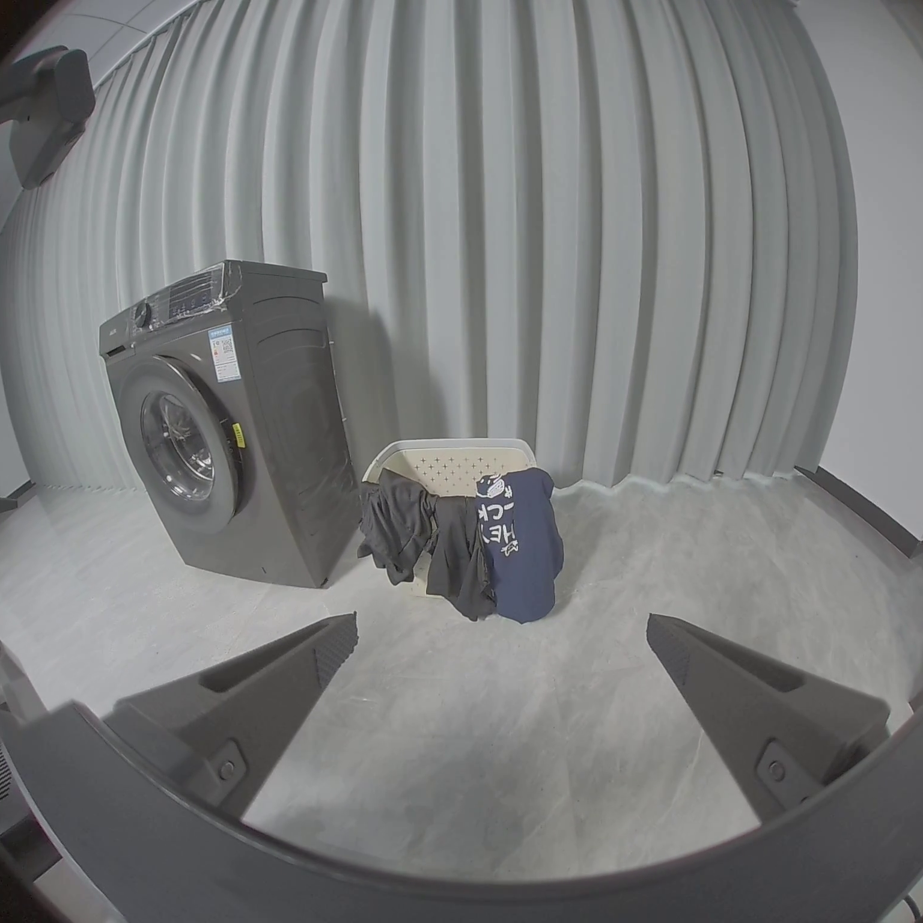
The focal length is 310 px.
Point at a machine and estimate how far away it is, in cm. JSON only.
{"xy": [219, 366], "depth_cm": 49.3}
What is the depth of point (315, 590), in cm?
77.6
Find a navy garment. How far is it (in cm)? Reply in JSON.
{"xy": [515, 511], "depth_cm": 59.8}
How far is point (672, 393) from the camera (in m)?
1.080
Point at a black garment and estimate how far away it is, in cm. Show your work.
Pixel: (459, 565)
Edge pixels: (431, 563), (485, 554)
Span in pixels = √((485 − 431)² + (563 − 554)²) = 55 px
Physical span ≈ 11.6 cm
Distance from the camera = focal length × physical span ÷ span in pixels = 310 × 11.6 ÷ 55 = 65.4 cm
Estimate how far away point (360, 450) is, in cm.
113.4
